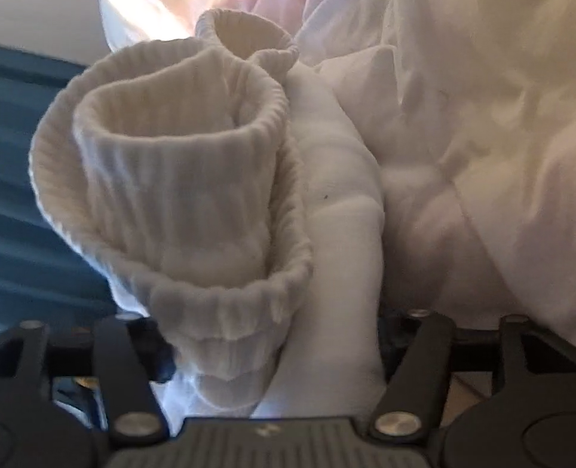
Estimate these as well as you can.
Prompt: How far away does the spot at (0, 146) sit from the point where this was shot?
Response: Depth: 163.2cm.

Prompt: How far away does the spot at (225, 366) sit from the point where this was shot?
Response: Depth: 10.0cm.

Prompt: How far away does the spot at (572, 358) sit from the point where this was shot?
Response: Depth: 7.1cm.

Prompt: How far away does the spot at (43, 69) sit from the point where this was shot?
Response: Depth: 171.9cm.

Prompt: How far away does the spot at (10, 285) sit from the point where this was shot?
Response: Depth: 158.4cm.

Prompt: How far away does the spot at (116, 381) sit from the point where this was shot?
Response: Depth: 6.8cm.

